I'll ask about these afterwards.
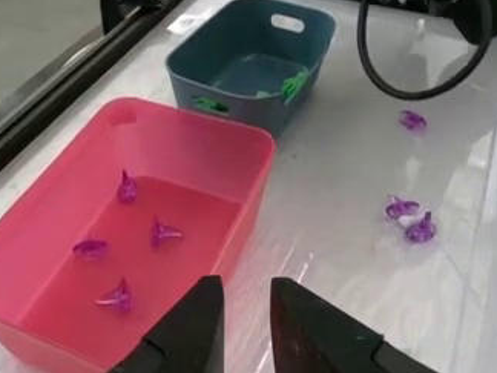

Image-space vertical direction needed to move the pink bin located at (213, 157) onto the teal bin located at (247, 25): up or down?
up
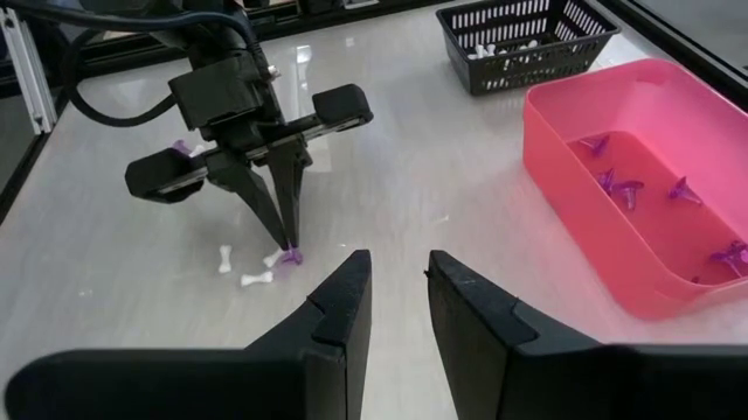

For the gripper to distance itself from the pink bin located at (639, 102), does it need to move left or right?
left
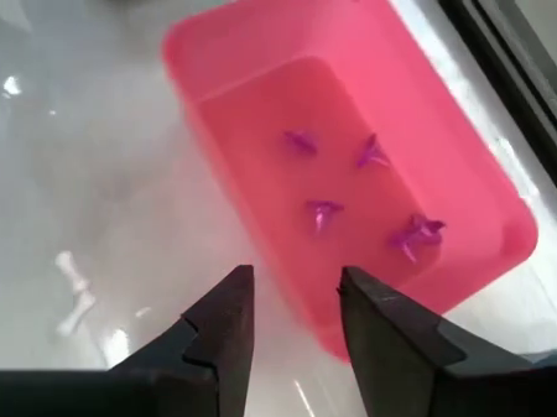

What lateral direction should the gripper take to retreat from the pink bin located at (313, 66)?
left
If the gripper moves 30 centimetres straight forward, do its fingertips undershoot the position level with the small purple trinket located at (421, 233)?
no
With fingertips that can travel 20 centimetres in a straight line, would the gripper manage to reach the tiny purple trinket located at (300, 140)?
yes
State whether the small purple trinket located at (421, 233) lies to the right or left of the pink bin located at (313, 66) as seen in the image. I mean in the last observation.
right
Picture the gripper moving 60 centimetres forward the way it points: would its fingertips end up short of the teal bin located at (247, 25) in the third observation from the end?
no
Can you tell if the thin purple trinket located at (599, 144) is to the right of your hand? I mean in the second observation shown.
yes
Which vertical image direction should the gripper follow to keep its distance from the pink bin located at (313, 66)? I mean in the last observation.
down
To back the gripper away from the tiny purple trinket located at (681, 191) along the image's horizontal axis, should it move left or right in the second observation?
left
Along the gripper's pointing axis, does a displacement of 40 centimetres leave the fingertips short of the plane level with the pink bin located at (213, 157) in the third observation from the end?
no
